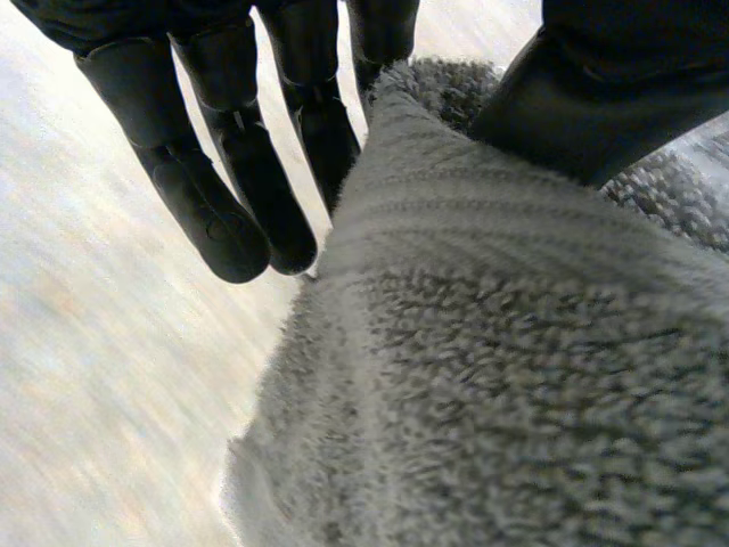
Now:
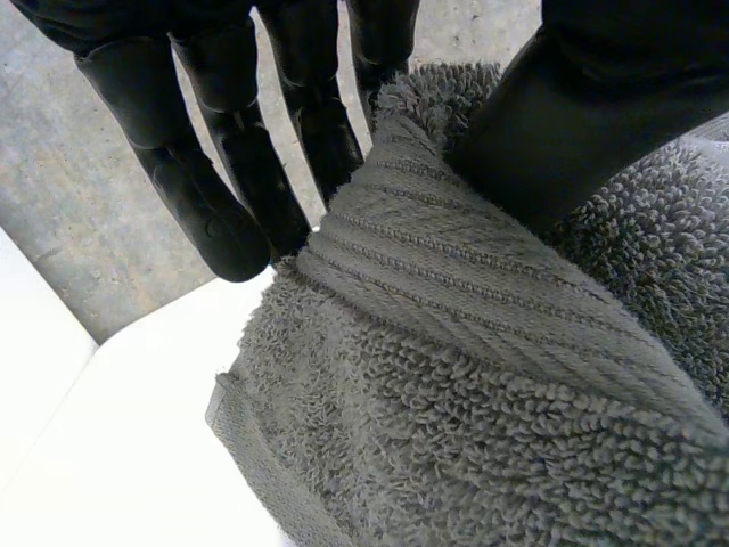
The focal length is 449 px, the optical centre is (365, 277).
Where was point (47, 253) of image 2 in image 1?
out of view
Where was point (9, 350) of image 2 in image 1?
out of view
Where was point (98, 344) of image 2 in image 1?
out of view
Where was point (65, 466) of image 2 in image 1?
out of view
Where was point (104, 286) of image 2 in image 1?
out of view
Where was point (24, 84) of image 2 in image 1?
out of view
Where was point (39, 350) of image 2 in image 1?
out of view
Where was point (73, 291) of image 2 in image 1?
out of view
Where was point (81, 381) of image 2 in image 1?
out of view
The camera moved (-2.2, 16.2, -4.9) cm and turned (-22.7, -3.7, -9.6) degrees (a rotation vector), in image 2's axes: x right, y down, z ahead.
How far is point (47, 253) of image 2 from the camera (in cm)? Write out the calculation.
Same point in image 1: out of view, so can't triangulate
Estimated depth ~ 59.6 cm
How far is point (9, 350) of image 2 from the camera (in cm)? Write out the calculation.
Same point in image 1: out of view, so can't triangulate
Estimated depth ~ 47.0 cm
